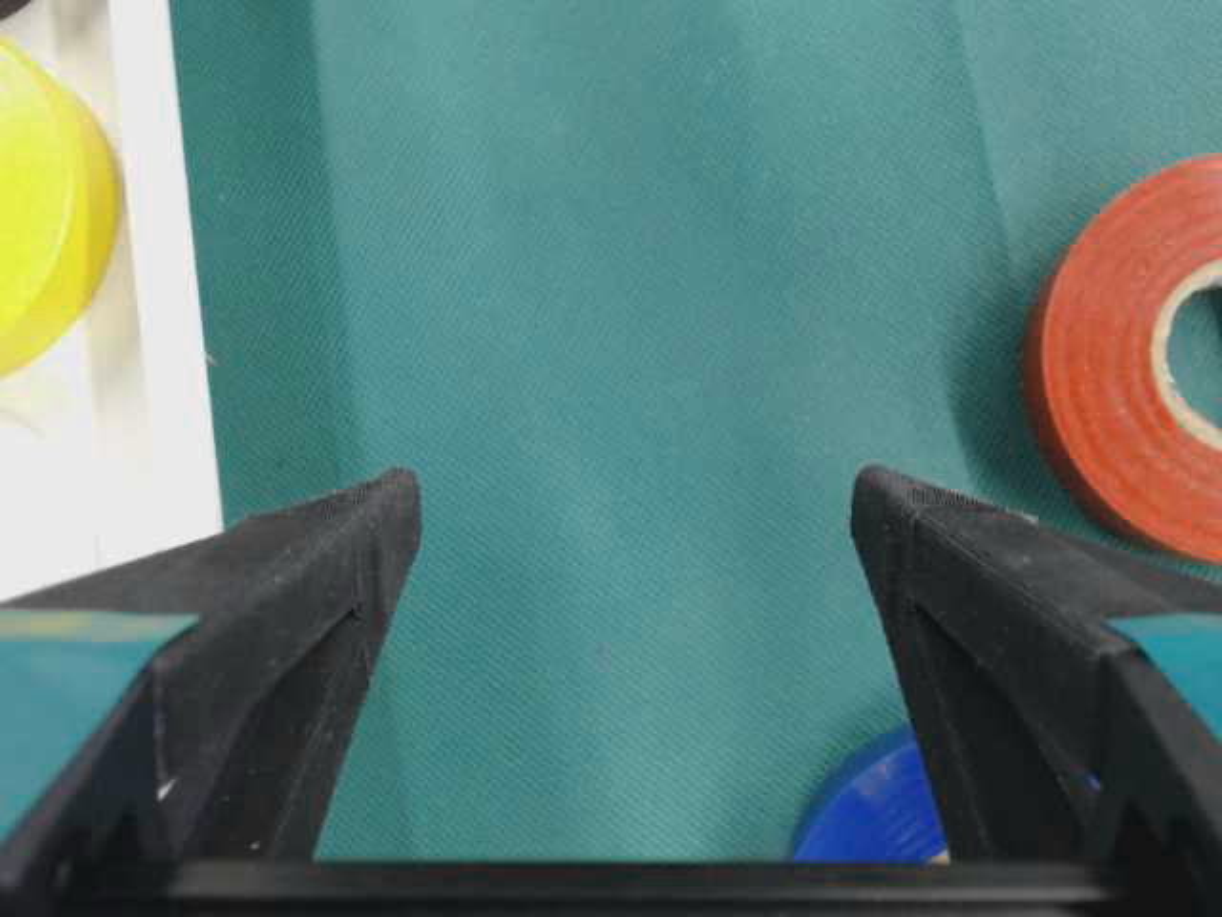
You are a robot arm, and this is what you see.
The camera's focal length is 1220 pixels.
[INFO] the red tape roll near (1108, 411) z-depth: 21.5 cm
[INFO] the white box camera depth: 25.1 cm
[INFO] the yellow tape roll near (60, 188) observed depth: 23.7 cm
